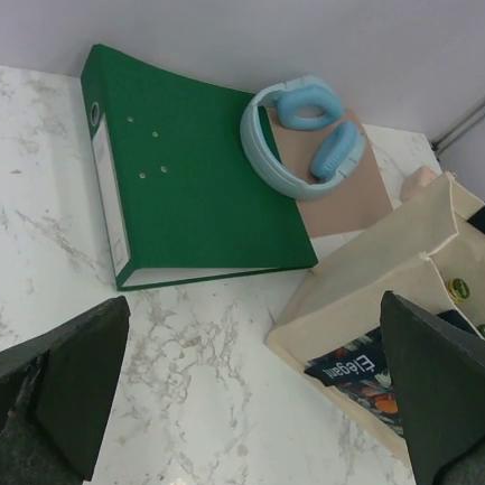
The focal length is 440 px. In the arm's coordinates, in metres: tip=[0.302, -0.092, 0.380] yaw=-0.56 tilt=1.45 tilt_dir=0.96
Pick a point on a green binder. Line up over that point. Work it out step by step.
Green binder: pixel (192, 215)
Going straight down, the gripper lands at: (97, 448)
Gap right in the image ≈ 0.055 m
Gap up in the image ≈ 0.257 m
Image right, in the arm's axes = (cos(yaw), sin(yaw)) = (cos(-0.56), sin(-0.56)) = (0.847, -0.531)
Image up, in the arm's axes = (-sin(yaw), cos(yaw)) = (0.531, 0.847)
Move = gap right * image right + gap up * image up = 0.055 * (0.847, -0.531) + 0.257 * (0.531, 0.847) = (0.183, 0.188) m
Goal = tip + move = (0.302, -0.092) + (0.183, 0.188) = (0.485, 0.096) m
Distance to move = sqrt(0.183^2 + 0.188^2) = 0.262 m
Lined up already (within 0.02 m)? 0.262 >= 0.02, so no
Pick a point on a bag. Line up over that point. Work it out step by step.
Bag: pixel (446, 235)
Going straight down, the gripper lands at: (97, 448)
Gap right in the image ≈ 0.253 m
Gap up in the image ≈ 0.169 m
Image right, in the arm's axes = (cos(yaw), sin(yaw)) = (cos(-0.56), sin(-0.56)) = (0.847, -0.531)
Image up, in the arm's axes = (-sin(yaw), cos(yaw)) = (0.531, 0.847)
Move = gap right * image right + gap up * image up = 0.253 * (0.847, -0.531) + 0.169 * (0.531, 0.847) = (0.304, 0.009) m
Goal = tip + move = (0.302, -0.092) + (0.304, 0.009) = (0.606, -0.083) m
Distance to move = sqrt(0.304^2 + 0.009^2) = 0.304 m
Lined up already (within 0.02 m)? 0.304 >= 0.02, so no
